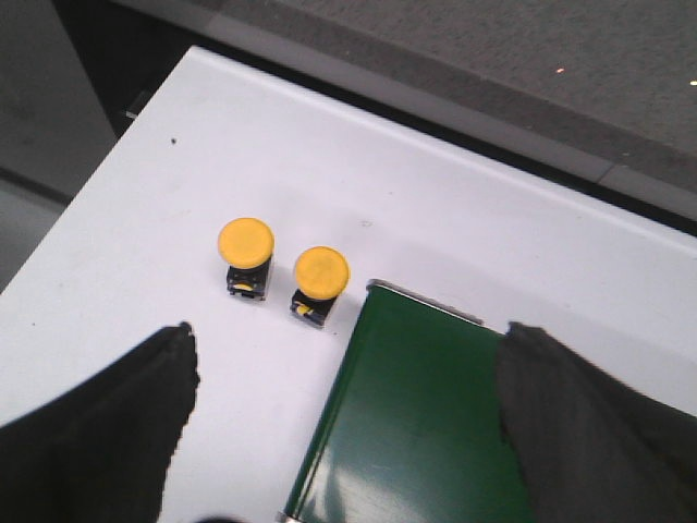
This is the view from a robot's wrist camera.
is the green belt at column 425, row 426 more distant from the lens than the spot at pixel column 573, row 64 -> No
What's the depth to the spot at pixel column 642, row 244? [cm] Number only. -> 48.4
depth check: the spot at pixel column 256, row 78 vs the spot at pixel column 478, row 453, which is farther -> spot at pixel column 256, row 78
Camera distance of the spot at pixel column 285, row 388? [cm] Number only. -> 39.4
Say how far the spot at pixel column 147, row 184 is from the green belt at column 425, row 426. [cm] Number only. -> 30.1
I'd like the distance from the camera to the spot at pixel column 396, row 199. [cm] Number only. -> 47.8
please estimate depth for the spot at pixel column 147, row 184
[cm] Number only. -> 45.9
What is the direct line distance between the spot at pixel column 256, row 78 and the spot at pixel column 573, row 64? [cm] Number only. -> 28.7
